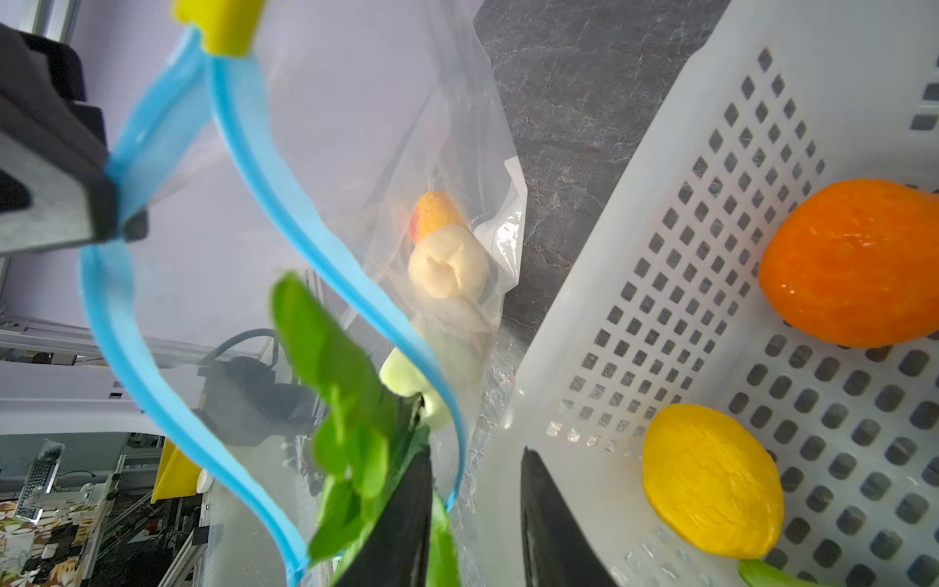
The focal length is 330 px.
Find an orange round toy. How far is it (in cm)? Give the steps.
Position in the image: (854, 264)
Edges: (848, 181), (848, 347)
Size in the image = 347 - 181 = 166 px
Actual size ~ 6.0 cm
Distance from the camera = focal length * actual size / size in the image = 330 * 6.0 / 166 = 11.9 cm
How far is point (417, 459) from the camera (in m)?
0.086
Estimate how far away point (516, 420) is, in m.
0.138
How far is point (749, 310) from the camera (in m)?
0.175
